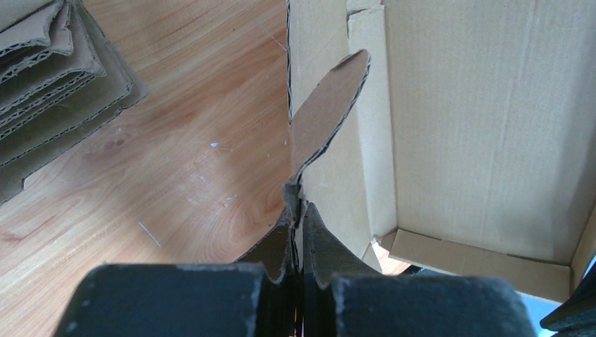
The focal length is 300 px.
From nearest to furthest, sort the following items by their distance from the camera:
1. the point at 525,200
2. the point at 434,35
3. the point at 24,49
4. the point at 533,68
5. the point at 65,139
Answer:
the point at 24,49, the point at 65,139, the point at 533,68, the point at 434,35, the point at 525,200

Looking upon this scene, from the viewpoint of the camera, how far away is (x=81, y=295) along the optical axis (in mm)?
32

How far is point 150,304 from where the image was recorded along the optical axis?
0.103ft

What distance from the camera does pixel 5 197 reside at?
0.112 meters

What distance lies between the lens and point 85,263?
0.598 feet

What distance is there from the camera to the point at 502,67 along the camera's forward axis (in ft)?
0.579

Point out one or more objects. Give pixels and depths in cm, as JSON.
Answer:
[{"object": "box", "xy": [485, 119], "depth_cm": 19.7}]

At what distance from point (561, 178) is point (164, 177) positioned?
24.8 cm

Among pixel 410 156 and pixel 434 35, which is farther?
pixel 410 156

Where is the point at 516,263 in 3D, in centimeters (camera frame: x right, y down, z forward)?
(16.5, 7.1, 23.2)

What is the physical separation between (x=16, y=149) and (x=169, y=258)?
0.122 m

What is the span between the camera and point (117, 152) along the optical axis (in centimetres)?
16.6

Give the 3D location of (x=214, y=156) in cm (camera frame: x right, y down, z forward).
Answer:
(-5.6, -1.0, 19.1)

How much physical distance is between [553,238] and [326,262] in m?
0.220

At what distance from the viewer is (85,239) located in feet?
0.581

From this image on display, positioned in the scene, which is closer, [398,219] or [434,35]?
[434,35]

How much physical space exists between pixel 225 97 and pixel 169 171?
0.056 m

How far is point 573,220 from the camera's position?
0.658ft
